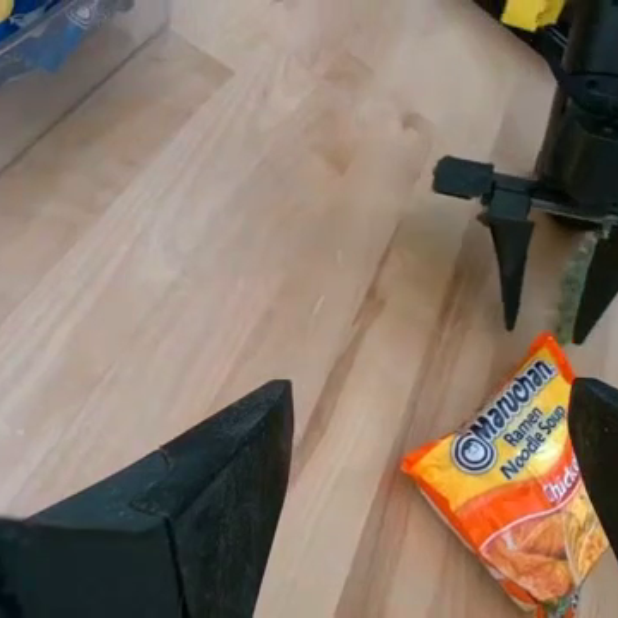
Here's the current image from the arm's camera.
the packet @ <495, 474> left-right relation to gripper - right
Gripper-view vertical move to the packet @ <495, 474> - down
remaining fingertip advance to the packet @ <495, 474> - 13.9cm
